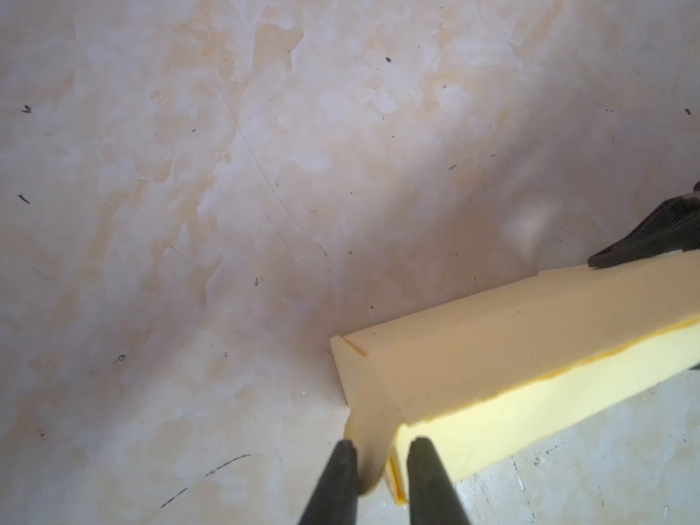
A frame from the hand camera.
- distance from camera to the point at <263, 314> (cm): 21.5
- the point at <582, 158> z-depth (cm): 26.0
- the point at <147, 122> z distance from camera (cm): 22.2
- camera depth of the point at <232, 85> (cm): 23.1
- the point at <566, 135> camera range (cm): 26.1
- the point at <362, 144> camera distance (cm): 23.8
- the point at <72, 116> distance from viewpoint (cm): 21.7
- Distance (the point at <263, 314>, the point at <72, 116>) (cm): 15.0
